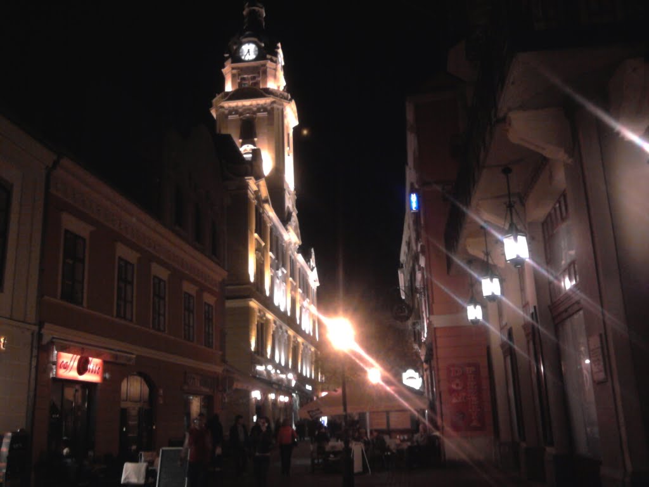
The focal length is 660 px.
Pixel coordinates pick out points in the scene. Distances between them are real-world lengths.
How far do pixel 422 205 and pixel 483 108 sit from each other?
16.0 metres

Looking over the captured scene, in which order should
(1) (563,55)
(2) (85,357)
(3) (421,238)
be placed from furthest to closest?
(3) (421,238) > (2) (85,357) > (1) (563,55)

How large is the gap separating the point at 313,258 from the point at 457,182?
54132 millimetres

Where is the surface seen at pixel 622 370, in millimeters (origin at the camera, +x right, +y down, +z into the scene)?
(3623, 1544, 7969)

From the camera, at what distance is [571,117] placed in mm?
9086

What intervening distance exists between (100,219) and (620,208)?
539 inches

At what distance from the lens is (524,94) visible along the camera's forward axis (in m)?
8.79

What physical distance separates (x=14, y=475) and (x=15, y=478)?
0.13m

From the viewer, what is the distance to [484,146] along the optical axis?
11375mm

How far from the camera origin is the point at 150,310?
20.8 meters

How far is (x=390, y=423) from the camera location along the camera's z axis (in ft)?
115

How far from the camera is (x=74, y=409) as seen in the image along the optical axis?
1631 cm

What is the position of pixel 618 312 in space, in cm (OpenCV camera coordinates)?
(361, 85, 807)

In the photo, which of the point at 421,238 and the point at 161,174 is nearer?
the point at 161,174

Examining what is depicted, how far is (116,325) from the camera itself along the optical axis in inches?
724

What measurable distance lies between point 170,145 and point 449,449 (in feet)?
49.4

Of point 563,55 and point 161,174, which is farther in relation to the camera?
point 161,174

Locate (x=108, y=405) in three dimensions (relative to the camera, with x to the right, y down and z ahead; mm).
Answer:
(-5759, 4309, 17453)

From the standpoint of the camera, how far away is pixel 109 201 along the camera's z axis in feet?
59.6

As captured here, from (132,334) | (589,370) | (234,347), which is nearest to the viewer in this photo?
(589,370)

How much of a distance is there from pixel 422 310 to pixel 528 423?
23068 millimetres

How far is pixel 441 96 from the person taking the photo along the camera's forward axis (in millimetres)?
27438

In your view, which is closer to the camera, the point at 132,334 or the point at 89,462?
the point at 89,462
